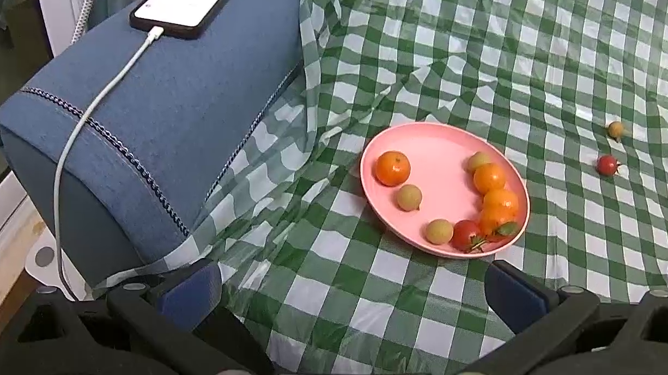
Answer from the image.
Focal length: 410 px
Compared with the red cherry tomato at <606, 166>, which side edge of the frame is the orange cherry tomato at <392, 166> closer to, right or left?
left
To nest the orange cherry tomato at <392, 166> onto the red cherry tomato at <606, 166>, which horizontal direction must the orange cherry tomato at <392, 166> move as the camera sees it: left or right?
right
